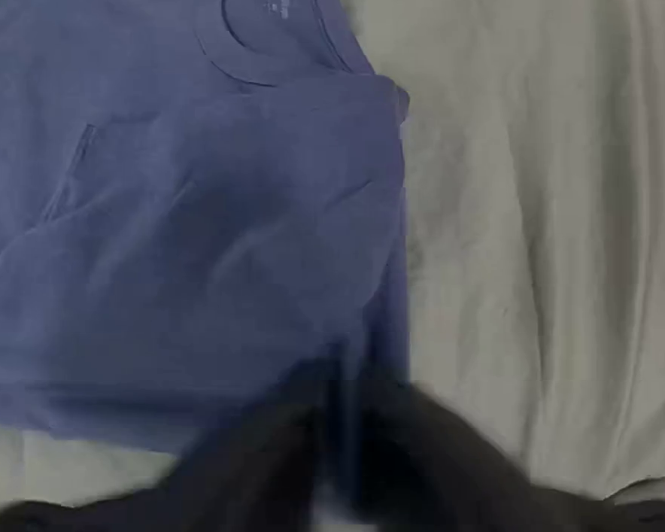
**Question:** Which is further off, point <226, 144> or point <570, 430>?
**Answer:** Point <226, 144>.

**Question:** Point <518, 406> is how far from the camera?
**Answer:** Around 15.1 cm.

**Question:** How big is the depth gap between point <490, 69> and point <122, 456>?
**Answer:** Around 2.6 cm.

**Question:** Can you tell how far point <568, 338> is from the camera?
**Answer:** Around 15.4 cm.

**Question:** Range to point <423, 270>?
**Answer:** Around 17.2 cm.

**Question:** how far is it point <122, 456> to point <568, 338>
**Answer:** Around 19.4 cm.

